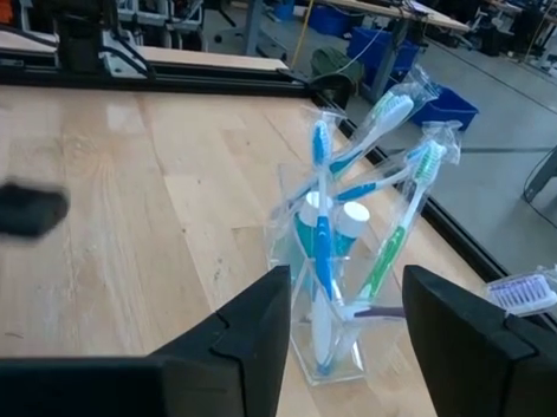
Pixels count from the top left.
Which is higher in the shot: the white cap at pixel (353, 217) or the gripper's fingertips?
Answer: The white cap at pixel (353, 217)
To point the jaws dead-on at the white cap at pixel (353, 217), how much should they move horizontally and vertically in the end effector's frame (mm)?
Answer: 23 millimetres right and 52 millimetres down
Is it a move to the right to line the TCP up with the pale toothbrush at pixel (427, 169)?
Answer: Yes
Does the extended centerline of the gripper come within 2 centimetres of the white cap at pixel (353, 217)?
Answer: No
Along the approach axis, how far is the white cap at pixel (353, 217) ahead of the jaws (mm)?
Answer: 182 millimetres
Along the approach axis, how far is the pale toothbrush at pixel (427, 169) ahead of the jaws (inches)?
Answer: 6.7 inches
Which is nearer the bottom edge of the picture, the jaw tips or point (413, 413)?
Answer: Point (413, 413)
